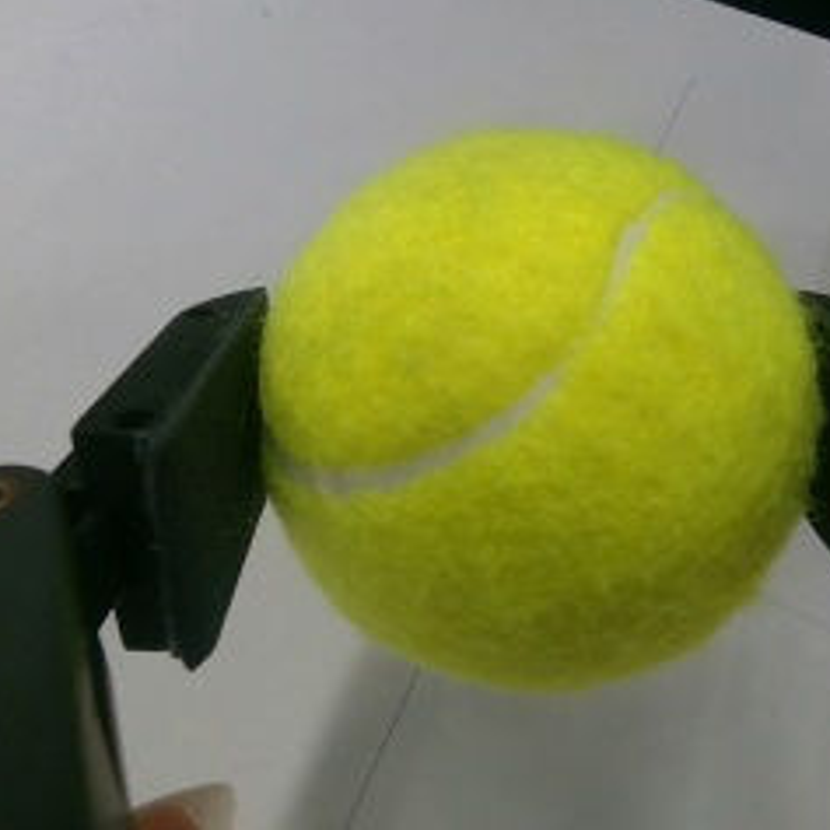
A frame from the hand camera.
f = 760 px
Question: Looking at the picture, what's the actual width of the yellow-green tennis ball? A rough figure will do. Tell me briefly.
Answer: The true width of the yellow-green tennis ball is 5 cm.

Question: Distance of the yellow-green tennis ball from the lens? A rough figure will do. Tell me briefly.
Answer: The yellow-green tennis ball is at a depth of 6 cm.

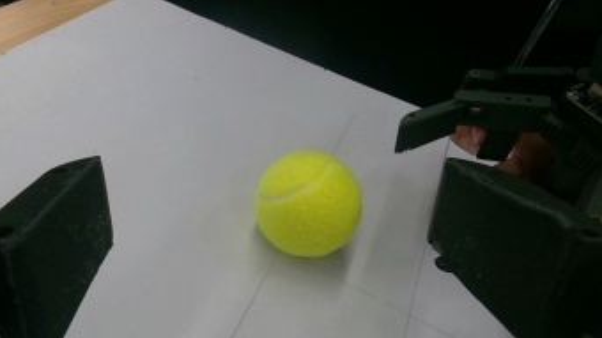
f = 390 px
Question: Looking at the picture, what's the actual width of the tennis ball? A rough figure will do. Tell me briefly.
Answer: The true width of the tennis ball is 6 cm.

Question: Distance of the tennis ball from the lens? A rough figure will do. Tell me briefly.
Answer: The tennis ball is at a depth of 21 cm.

